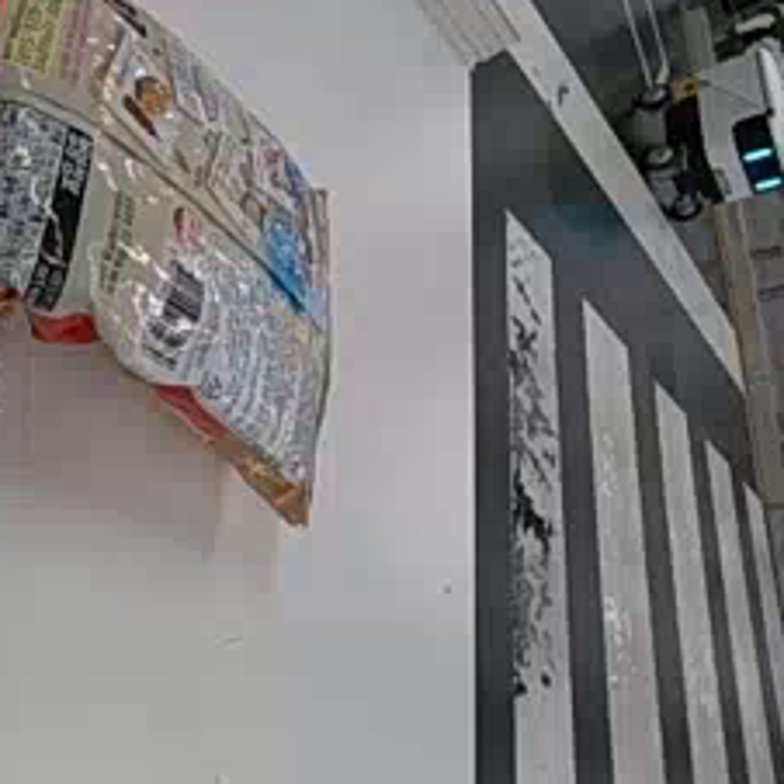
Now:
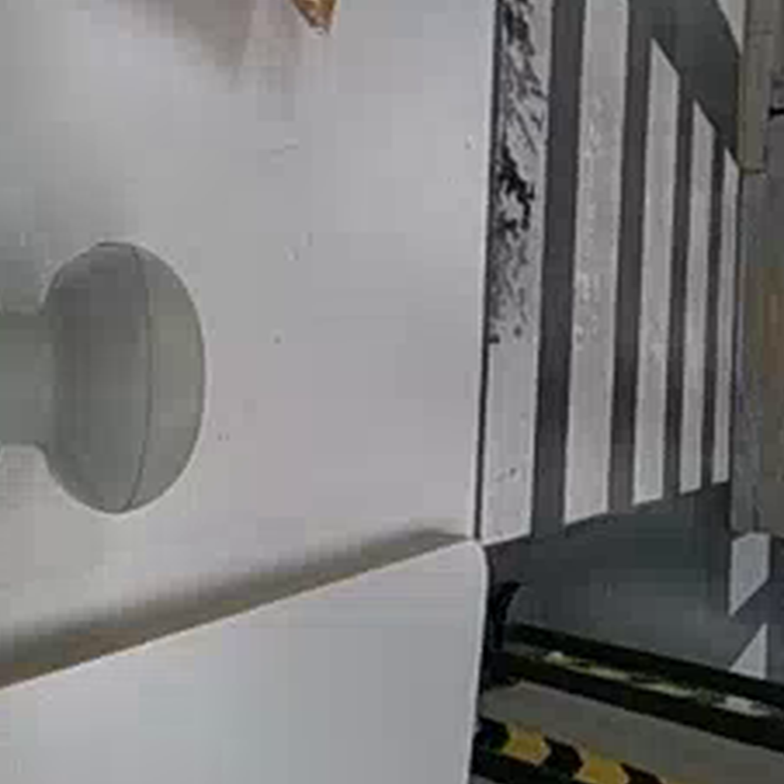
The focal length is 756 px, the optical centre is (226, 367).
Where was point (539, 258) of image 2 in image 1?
[563, 596]
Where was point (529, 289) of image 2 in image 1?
[555, 631]
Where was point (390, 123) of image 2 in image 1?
[357, 583]
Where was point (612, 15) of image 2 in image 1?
[613, 360]
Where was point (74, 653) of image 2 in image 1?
out of view
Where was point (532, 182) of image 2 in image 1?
[549, 517]
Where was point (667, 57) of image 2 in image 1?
[672, 398]
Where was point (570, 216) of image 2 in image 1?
[592, 553]
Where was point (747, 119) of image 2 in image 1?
[762, 457]
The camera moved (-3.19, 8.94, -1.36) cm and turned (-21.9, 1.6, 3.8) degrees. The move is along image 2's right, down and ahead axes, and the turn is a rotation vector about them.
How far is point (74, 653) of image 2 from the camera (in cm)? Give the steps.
In image 1: out of view, so can't triangulate
Depth by eye ≈ 25.5 cm
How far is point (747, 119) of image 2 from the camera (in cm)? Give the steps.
In image 1: (762, 457)
Lens distortion: small
Corrected for the turn = (762, 457) rotated by (21.9, -1.6, -3.8) degrees = (745, 128)
Disparity in y = 128 - 119 = 9 px, too small to triangulate
Depth by eye ≈ 525.6 cm
